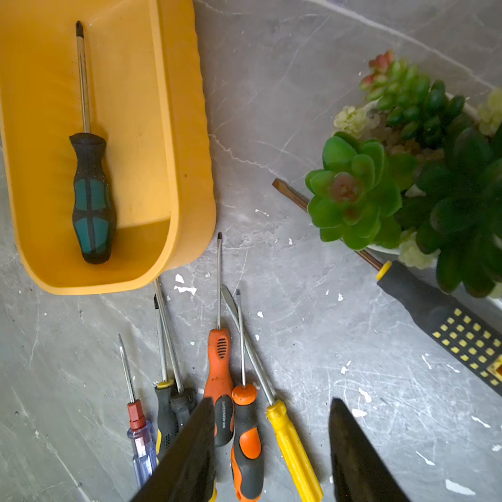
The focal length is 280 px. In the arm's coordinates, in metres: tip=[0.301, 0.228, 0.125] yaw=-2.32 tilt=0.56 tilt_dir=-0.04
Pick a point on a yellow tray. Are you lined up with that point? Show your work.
Yellow tray: pixel (145, 79)
Where the gripper would land: (324, 316)
Gap right in the image ~ -0.163 m
Gap up in the image ~ 0.187 m
Image right, in the arm's axes = (cos(yaw), sin(yaw)) = (cos(-2.32), sin(-2.32)) = (-0.681, -0.732)
Image up, in the arm's axes = (-sin(yaw), cos(yaw)) = (0.732, -0.681)
Move = gap right * image right + gap up * image up = -0.163 * (-0.681, -0.732) + 0.187 * (0.732, -0.681) = (0.248, -0.008) m
Target = tip + move = (0.301, 0.228) + (0.248, -0.008) = (0.549, 0.220) m
Length of the move = sqrt(0.248**2 + (-0.008)**2) = 0.248 m
Lined up (within 0.02 m)? 0.248 >= 0.02, so no
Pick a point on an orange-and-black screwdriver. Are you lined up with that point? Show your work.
Orange-and-black screwdriver: pixel (245, 454)
Where the gripper would land: (324, 316)
Gap right in the image ~ -0.055 m
Gap up in the image ~ -0.102 m
Image right, in the arm's axes = (cos(yaw), sin(yaw)) = (cos(-2.32), sin(-2.32)) = (-0.681, -0.732)
Image up, in the arm's axes = (-sin(yaw), cos(yaw)) = (0.732, -0.681)
Move = gap right * image right + gap up * image up = -0.055 * (-0.681, -0.732) + (-0.102) * (0.732, -0.681) = (-0.037, 0.110) m
Target = tip + move = (0.301, 0.228) + (-0.037, 0.110) = (0.264, 0.338) m
Length of the move = sqrt((-0.037)**2 + 0.110**2) = 0.116 m
Lined up (within 0.02 m)? 0.116 >= 0.02, so no
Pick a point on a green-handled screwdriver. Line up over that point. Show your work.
Green-handled screwdriver: pixel (95, 215)
Where the gripper would land: (324, 316)
Gap right in the image ~ -0.201 m
Gap up in the image ~ 0.071 m
Image right, in the arm's axes = (cos(yaw), sin(yaw)) = (cos(-2.32), sin(-2.32)) = (-0.681, -0.732)
Image up, in the arm's axes = (-sin(yaw), cos(yaw)) = (0.732, -0.681)
Move = gap right * image right + gap up * image up = -0.201 * (-0.681, -0.732) + 0.071 * (0.732, -0.681) = (0.189, 0.099) m
Target = tip + move = (0.301, 0.228) + (0.189, 0.099) = (0.490, 0.327) m
Length of the move = sqrt(0.189**2 + 0.099**2) = 0.213 m
Lined up before the move (within 0.02 m)? 0.213 >= 0.02, so no
